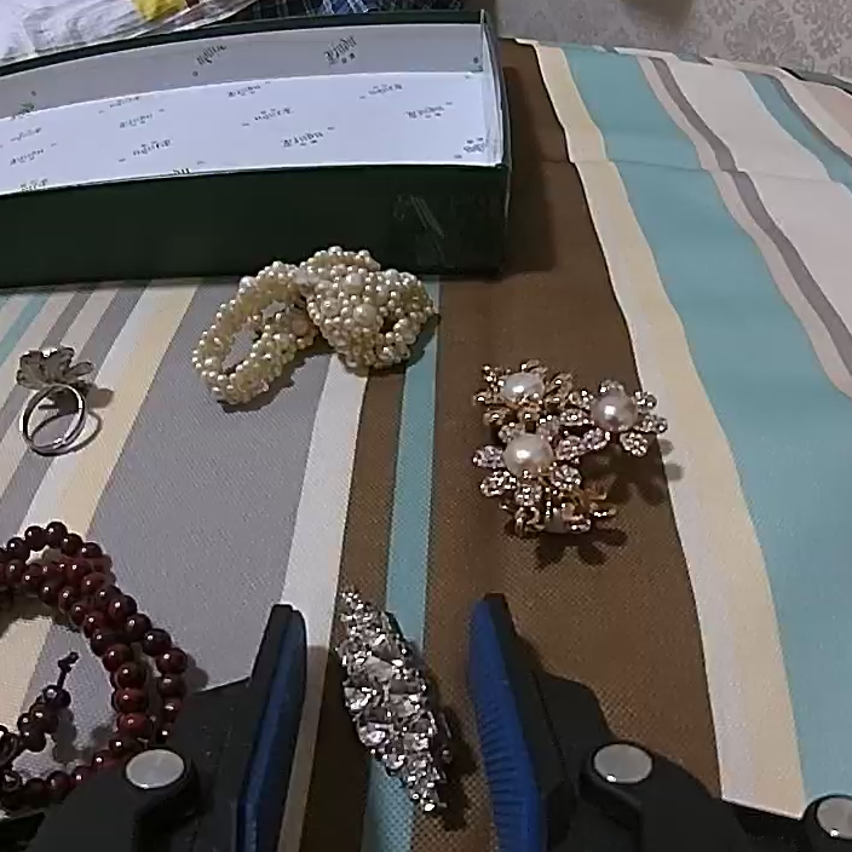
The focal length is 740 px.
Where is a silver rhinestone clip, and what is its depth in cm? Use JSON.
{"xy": [401, 713], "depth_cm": 11.2}
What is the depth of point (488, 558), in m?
0.14
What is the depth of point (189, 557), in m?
0.15
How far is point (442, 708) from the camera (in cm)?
11.9
